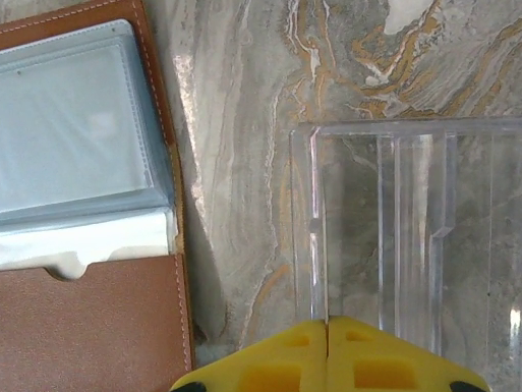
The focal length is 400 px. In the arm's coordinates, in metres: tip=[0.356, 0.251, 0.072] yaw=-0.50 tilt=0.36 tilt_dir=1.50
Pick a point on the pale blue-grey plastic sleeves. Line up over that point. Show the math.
Pale blue-grey plastic sleeves: pixel (75, 122)
Where the gripper would land: (346, 262)
Offset right in the picture: about -0.099 m
Offset up in the picture: about 0.053 m
Picture right, in the arm's axes = (cos(yaw), sin(yaw)) = (cos(-0.50), sin(-0.50)) = (0.878, -0.479)
Picture up, in the arm's axes = (-sin(yaw), cos(yaw)) = (0.479, 0.878)
Move = offset right * picture right + offset up * picture up = -0.099 * (0.878, -0.479) + 0.053 * (0.479, 0.878) = (-0.062, 0.094) m
New position = tip + move = (0.356, 0.251) + (-0.062, 0.094) = (0.294, 0.345) m
Distance to move = sqrt((-0.062)^2 + 0.094^2) = 0.113 m
Already lined up (within 0.02 m)? 0.113 >= 0.02, so no
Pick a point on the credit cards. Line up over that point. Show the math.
Credit cards: pixel (99, 242)
Where the gripper would land: (346, 262)
Offset right in the picture: about -0.101 m
Offset up in the picture: about 0.005 m
Picture right, in the arm's axes = (cos(yaw), sin(yaw)) = (cos(-0.50), sin(-0.50)) = (0.878, -0.479)
Picture up, in the arm's axes = (-sin(yaw), cos(yaw)) = (0.479, 0.878)
Move = offset right * picture right + offset up * picture up = -0.101 * (0.878, -0.479) + 0.005 * (0.479, 0.878) = (-0.086, 0.053) m
New position = tip + move = (0.356, 0.251) + (-0.086, 0.053) = (0.270, 0.304) m
Distance to move = sqrt((-0.086)^2 + 0.053^2) = 0.101 m
Already lined up (within 0.02 m)? 0.101 >= 0.02, so no
